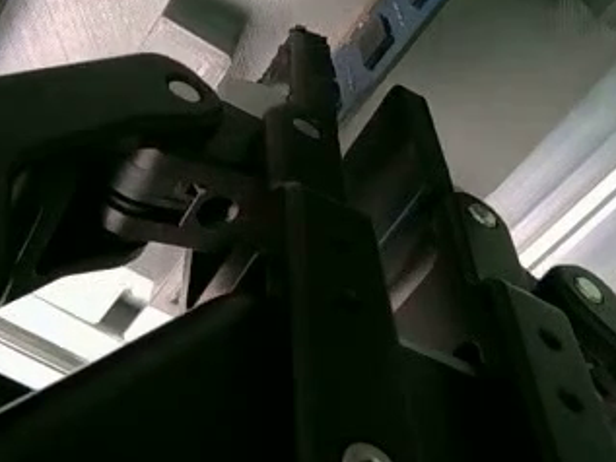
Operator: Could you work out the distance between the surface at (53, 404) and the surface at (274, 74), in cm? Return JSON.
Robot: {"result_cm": 9.2}
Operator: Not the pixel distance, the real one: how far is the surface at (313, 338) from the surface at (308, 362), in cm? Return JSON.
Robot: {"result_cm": 0.3}
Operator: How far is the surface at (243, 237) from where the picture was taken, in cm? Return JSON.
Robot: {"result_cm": 10.9}
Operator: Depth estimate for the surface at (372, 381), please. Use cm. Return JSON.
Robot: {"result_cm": 7.9}
